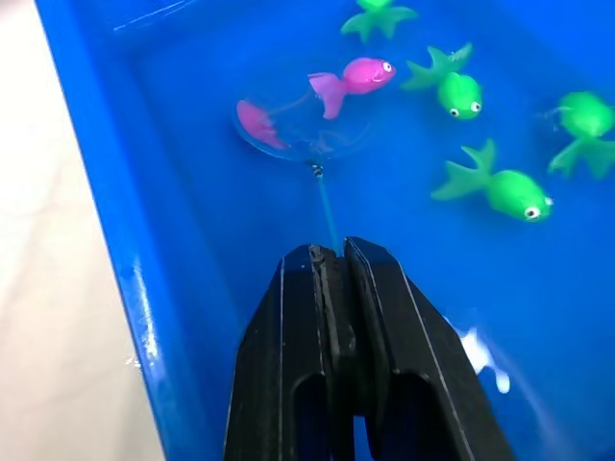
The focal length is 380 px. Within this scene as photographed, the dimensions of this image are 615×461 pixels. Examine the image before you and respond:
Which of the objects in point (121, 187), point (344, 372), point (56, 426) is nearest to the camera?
point (344, 372)

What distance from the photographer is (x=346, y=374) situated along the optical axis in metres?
0.061

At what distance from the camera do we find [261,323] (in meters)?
0.062

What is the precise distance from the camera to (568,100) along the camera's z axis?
0.502 ft

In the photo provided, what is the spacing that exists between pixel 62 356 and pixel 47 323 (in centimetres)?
1.9

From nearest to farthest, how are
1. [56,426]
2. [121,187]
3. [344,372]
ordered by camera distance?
[344,372] → [121,187] → [56,426]

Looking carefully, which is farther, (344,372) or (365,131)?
(365,131)

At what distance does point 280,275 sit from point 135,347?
37mm

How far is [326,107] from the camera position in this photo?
164 millimetres

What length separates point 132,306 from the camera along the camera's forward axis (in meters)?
0.083

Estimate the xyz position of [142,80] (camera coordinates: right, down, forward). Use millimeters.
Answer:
(-78, -69, 177)

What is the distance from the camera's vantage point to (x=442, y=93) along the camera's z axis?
0.511 feet

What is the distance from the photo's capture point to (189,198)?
150mm

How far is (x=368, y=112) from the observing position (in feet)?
0.537

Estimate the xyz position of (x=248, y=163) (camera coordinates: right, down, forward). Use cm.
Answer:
(-2.5, -2.6, 15.8)

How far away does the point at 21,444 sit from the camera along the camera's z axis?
149 millimetres

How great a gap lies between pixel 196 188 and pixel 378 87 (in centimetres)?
8.9

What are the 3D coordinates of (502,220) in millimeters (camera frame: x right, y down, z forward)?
(72, -2, 139)

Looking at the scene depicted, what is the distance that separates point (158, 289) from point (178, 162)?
8.3cm

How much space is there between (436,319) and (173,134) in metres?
0.143

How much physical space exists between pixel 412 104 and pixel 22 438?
0.695 feet

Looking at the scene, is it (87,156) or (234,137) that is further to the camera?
(234,137)

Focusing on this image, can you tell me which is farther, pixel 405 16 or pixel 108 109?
pixel 405 16
